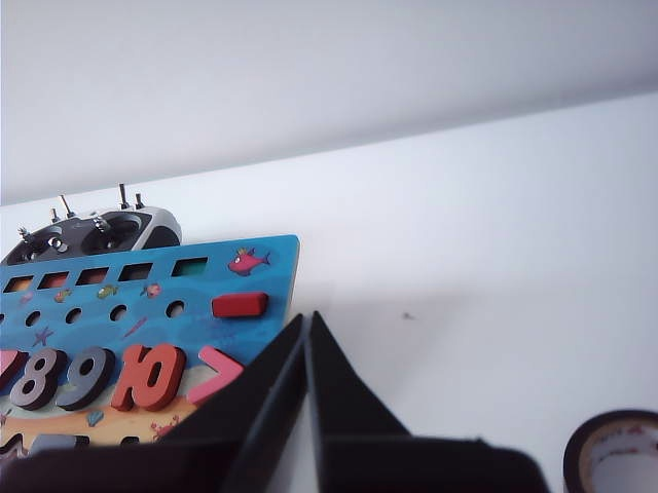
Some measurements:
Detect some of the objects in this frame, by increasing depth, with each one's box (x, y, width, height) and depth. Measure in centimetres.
roll of tape: [563, 410, 95, 83], 20.9 cm
pink greater-than sign piece: [187, 345, 57, 60], 25.8 cm
wooden number piece: [111, 343, 75, 68], 26.9 cm
red wooden block: [212, 292, 56, 25], 27.8 cm
wooden number piece: [56, 346, 59, 65], 28.3 cm
wooden number piece: [10, 347, 57, 64], 29.0 cm
wooden number piece: [0, 349, 28, 40], 30.8 cm
blue wooden puzzle board: [0, 235, 299, 150], 32.3 cm
white remote controller: [0, 184, 182, 81], 41.5 cm

